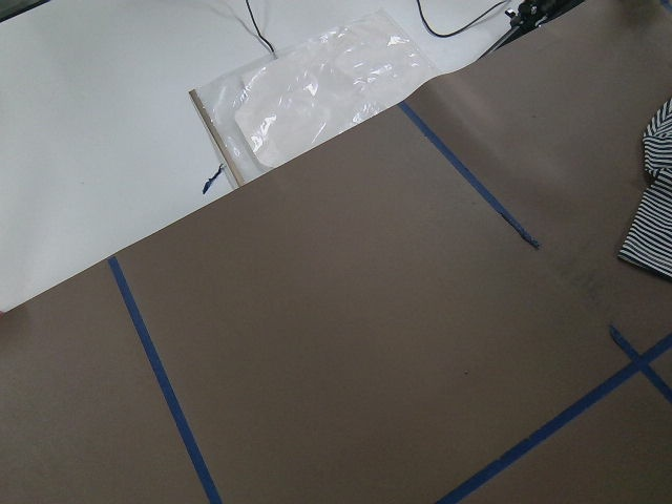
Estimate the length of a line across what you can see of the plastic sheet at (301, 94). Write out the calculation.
Physical size ≈ 36.4 cm
Edges: (219, 136), (410, 39)
Apparent size = sqrt((410 - 219)^2 + (136 - 39)^2) = 214 px
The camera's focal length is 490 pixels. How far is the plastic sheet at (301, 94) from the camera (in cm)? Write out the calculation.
Distance = focal length * physical size / apparent size = 490 * 36.4 / 214 = 83.3 cm
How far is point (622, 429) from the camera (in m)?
0.437
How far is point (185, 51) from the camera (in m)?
0.856
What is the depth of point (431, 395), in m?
0.465
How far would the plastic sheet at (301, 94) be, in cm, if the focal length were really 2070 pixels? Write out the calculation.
Distance = focal length * physical size / apparent size = 2070 * 36.4 / 214 = 352.1 cm
